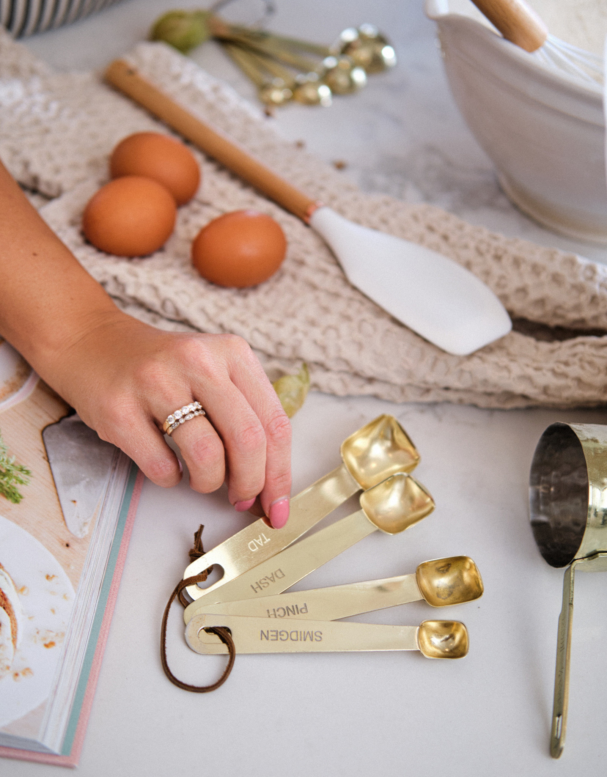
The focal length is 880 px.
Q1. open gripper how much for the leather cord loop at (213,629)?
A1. Maybe 2.9 cm.

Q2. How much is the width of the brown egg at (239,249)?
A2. Somewhere near 4.1 cm.

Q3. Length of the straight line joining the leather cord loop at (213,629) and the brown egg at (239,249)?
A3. Estimated: 20.7 cm.

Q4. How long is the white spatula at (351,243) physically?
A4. close to 27.2 cm

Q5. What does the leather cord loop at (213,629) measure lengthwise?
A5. It comes to about 7.3 cm.

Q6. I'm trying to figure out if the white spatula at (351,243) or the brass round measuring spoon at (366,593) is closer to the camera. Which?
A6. Going with the brass round measuring spoon.

